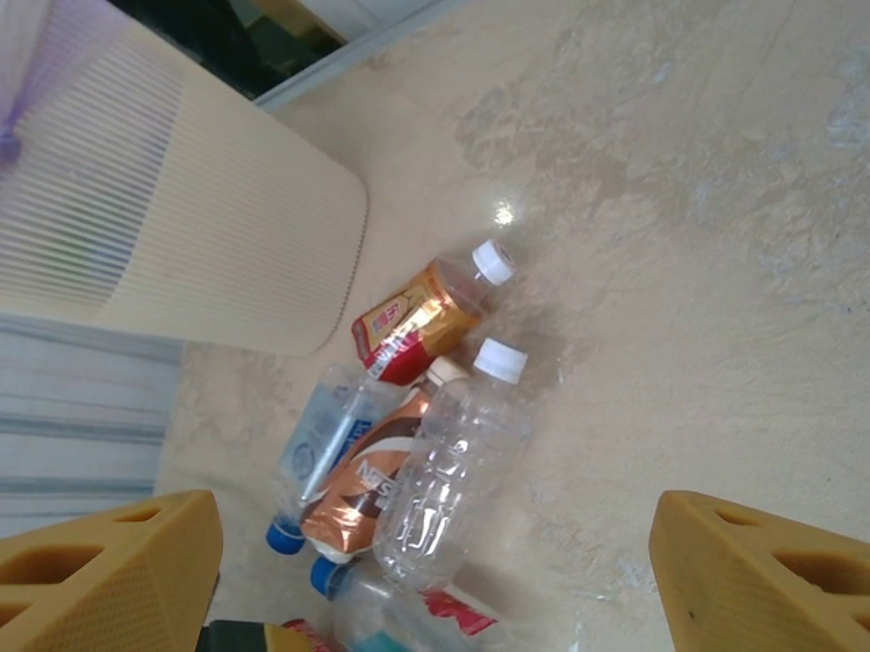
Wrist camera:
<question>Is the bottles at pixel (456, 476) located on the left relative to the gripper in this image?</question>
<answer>No.</answer>
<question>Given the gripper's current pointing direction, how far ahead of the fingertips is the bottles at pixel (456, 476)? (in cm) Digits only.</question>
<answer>18.4</answer>
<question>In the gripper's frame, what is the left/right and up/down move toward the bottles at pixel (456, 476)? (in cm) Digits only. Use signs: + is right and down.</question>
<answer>1.2, 16.1</answer>
